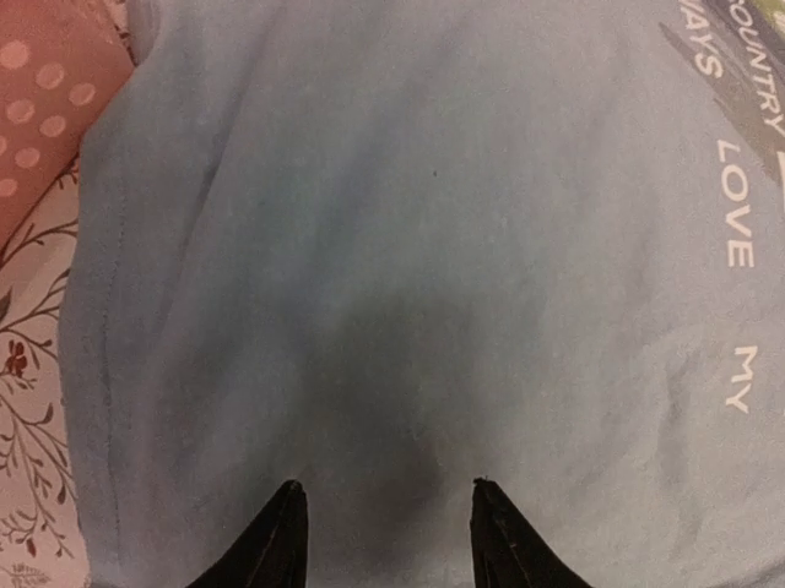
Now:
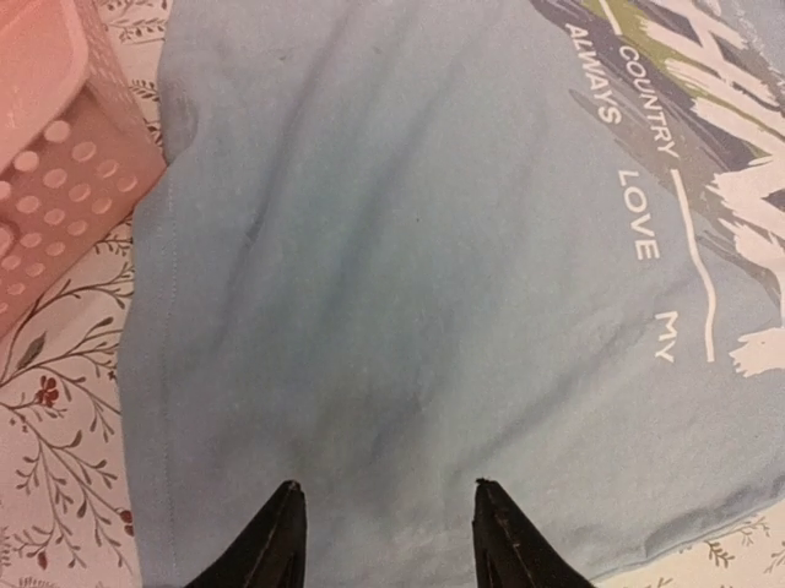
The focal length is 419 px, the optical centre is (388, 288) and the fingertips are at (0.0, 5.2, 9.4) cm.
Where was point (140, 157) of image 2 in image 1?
[96, 61]
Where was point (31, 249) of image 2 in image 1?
out of view
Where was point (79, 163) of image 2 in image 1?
[12, 71]
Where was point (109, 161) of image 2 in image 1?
[53, 66]
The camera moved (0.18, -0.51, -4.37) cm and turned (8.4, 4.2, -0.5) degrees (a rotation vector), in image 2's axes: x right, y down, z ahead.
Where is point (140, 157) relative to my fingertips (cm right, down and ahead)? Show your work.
In image 1: (96, 61)
Lens distortion: too large to triangulate
Depth ≈ 13.7 cm
Right of the camera ≈ -9.6 cm
Down from the camera ≈ -5.1 cm
From the fingertips = (right, down, depth) − fingertips = (-9.6, -5.1, 13.7) − (0.0, 5.2, 9.4) = (-9.6, -10.3, 4.3) cm
Between the fingers? no
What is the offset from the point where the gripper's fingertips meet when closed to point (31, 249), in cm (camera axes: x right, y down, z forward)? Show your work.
In image 1: out of view, so can't triangulate
Depth ≈ 12.4 cm
Right of the camera ≈ -14.2 cm
Down from the camera ≈ -1.6 cm
From the fingertips = (right, down, depth) − fingertips = (-14.2, -1.6, 12.4) − (0.0, 5.2, 9.4) = (-14.2, -6.8, 3.0) cm
Between the fingers? no
